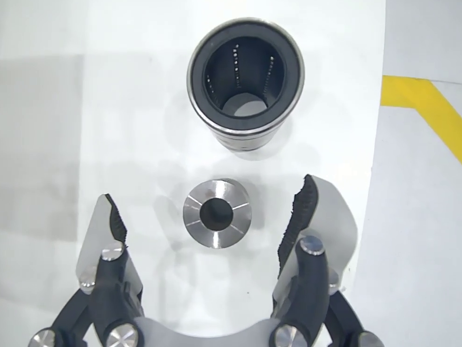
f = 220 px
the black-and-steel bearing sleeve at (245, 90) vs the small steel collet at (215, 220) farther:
black-and-steel bearing sleeve
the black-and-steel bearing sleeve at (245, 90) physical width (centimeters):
5
